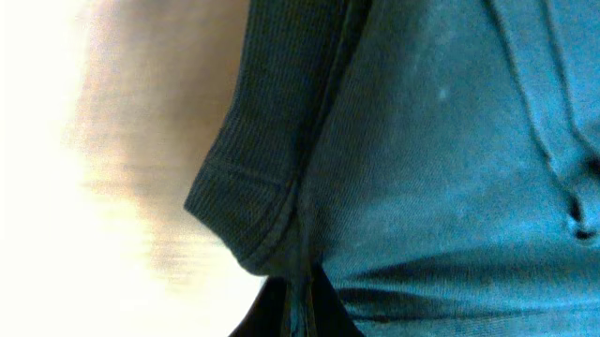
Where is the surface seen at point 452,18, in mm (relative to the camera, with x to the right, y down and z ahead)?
(33, -33, 67)

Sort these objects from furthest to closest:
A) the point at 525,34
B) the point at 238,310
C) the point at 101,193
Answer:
the point at 238,310 > the point at 101,193 > the point at 525,34

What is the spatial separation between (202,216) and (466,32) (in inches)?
3.30

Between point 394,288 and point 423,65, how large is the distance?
7.4 centimetres

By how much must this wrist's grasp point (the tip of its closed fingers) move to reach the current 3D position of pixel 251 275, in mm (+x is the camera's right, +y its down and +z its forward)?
(-15, 2, 6)

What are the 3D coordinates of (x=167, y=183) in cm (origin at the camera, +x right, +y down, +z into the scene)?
(-3.8, 0.4, 8.6)

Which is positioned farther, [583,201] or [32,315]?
[32,315]

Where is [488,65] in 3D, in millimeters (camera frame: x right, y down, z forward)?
(45, -25, 73)

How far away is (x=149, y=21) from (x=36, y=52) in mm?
30

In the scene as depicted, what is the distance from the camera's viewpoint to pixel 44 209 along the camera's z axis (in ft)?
0.31

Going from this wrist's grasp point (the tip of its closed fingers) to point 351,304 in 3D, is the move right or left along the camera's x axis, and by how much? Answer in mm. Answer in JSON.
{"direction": "right", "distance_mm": 19}

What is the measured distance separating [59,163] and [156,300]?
5.8 centimetres

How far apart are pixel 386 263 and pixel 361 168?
0.121 ft

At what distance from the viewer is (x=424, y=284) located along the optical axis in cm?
10.5

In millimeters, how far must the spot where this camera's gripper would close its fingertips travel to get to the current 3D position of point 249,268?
16

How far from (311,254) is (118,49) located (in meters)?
0.07

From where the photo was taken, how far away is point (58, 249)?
102 millimetres

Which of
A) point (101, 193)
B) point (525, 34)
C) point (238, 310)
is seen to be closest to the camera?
point (525, 34)

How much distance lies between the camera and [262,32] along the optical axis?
0.07 meters

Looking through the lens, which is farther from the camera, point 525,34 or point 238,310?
point 238,310

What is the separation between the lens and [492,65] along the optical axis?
73 millimetres

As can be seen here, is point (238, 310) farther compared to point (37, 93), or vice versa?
point (238, 310)

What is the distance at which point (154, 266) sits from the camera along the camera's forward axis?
10.3cm

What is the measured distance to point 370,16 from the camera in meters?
0.07

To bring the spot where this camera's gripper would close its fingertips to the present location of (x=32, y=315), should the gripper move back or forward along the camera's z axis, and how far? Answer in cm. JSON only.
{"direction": "forward", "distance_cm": 2.5}

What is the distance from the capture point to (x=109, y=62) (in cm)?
7.1

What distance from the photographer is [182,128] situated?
7.8 cm
